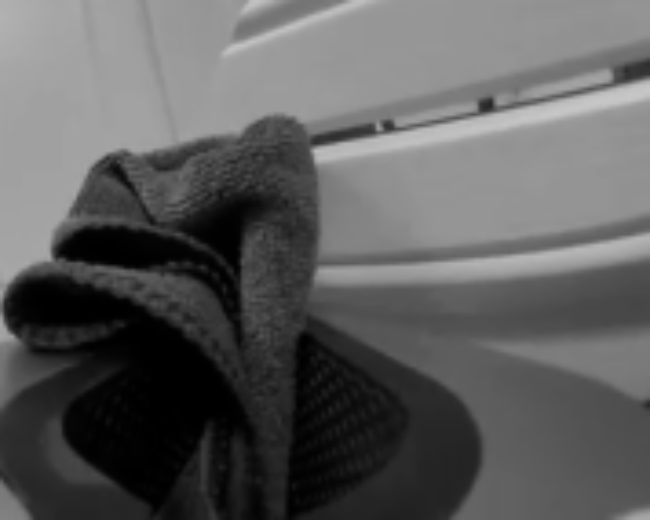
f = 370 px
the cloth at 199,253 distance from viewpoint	8.7 cm
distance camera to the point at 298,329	9.6 cm
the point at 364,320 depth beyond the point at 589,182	5.0 cm
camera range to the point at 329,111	9.1 cm
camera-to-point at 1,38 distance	14.7 cm
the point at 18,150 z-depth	17.4 cm
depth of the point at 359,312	12.1 cm
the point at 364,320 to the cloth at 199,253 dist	6.2 cm
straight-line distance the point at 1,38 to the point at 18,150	7.7 cm
